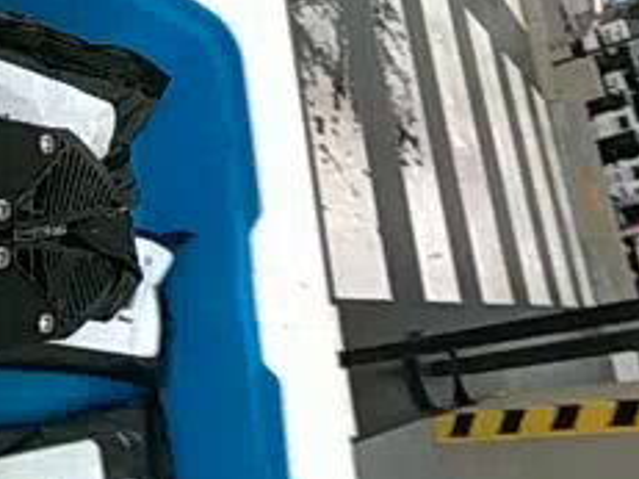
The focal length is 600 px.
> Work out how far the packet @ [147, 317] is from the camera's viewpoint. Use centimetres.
29.1 cm
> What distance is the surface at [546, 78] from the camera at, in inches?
253.3 in
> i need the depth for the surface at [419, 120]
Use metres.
3.012 m
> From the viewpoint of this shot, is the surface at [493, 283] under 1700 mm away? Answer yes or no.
no
